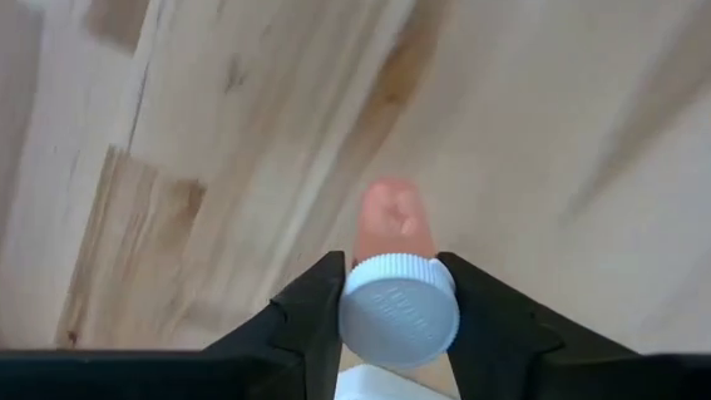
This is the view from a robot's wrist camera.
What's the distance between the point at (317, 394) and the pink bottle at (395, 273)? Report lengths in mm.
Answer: 26 mm
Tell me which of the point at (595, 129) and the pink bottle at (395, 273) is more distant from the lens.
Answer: the point at (595, 129)
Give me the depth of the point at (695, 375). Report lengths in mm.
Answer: 35 mm
